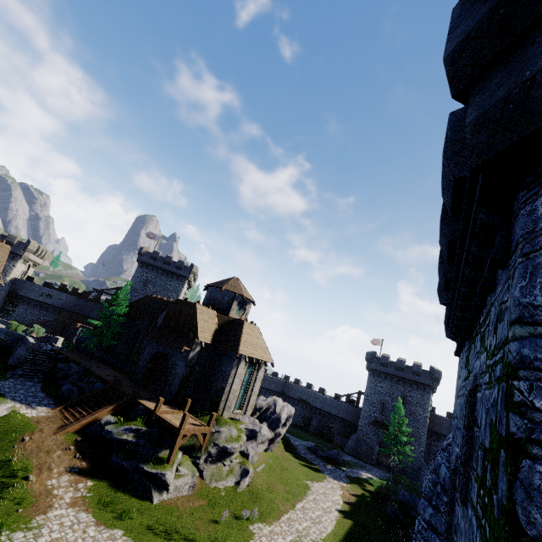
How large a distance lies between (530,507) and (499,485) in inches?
24.4

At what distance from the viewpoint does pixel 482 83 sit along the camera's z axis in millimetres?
3504

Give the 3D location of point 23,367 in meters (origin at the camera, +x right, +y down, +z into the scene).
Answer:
(-22.99, 9.00, 25.16)

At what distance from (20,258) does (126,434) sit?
4667 cm

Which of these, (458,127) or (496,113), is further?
(458,127)

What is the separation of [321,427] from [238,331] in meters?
36.9

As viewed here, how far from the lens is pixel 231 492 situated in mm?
20500

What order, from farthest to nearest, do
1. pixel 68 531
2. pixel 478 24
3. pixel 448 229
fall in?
pixel 68 531, pixel 448 229, pixel 478 24

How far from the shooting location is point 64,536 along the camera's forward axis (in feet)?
41.4

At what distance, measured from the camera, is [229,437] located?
22.3 metres

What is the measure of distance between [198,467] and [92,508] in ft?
23.7

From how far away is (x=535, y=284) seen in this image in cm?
270

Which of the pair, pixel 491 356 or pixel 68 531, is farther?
pixel 68 531

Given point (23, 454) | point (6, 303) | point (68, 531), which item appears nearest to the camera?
point (68, 531)

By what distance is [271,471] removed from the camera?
82.9 feet

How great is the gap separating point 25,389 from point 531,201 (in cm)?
3177

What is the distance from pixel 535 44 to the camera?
9.55 feet

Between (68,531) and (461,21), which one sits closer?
(461,21)

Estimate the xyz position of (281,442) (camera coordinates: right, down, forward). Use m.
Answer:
(1.38, 22.29, 35.22)

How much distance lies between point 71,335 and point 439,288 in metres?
59.1

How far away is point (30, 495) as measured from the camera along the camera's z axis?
14.1 meters

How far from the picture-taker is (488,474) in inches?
126

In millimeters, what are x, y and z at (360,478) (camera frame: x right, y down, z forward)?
(11209, 25978, 34000)
